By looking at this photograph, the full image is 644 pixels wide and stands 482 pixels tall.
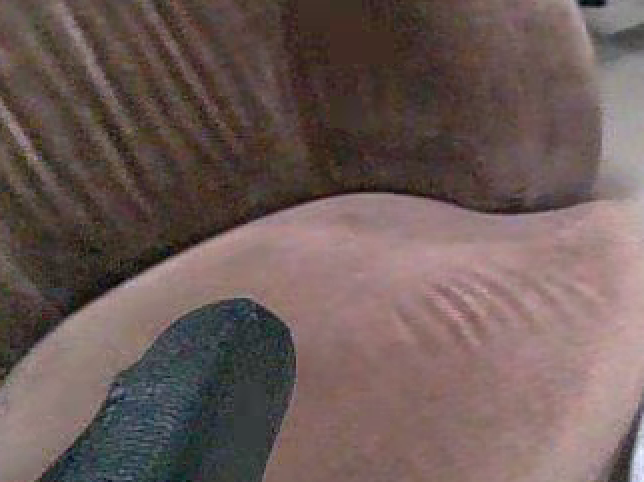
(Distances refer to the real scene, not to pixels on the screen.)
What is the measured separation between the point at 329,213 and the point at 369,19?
8.02 inches

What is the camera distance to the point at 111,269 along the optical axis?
878mm

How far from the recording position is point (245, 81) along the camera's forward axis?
0.835 meters

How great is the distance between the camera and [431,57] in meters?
0.727

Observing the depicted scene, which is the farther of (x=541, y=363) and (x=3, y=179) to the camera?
(x=3, y=179)

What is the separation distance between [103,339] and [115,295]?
7.5cm

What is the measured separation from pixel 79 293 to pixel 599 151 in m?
0.538

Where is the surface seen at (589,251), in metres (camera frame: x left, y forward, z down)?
(-0.229, 0.680, 0.008)

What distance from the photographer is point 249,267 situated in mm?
810

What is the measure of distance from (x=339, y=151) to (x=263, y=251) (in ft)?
0.427

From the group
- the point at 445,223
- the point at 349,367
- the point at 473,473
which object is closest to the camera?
the point at 473,473

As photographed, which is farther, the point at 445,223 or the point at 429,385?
the point at 445,223

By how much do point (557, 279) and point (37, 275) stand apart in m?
0.510

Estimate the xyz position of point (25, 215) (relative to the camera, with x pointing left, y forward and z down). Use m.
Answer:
(0.282, 0.829, -0.023)

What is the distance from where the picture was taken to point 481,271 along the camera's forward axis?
68.3cm

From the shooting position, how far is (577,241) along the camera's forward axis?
2.283 ft

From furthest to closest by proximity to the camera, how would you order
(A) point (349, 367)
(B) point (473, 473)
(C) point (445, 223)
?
1. (C) point (445, 223)
2. (A) point (349, 367)
3. (B) point (473, 473)

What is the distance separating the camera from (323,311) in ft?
2.286

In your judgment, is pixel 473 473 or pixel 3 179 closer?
pixel 473 473

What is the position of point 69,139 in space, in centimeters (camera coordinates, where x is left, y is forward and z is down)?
(23.9, 82.7, -9.6)

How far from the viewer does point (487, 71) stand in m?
0.695

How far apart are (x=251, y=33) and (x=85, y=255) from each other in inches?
10.95

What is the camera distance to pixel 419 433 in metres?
0.565
